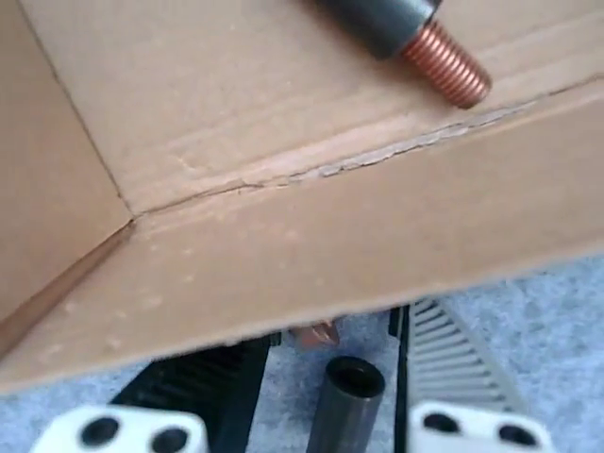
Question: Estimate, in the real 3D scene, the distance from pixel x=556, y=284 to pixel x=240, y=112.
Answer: It's about 9.0 cm.

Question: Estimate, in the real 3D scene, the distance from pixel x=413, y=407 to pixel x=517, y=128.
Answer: Roughly 6.4 cm.

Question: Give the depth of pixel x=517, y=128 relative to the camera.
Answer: The depth is 9.6 cm.

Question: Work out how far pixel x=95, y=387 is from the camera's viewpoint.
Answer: Somewhere near 12.8 cm.

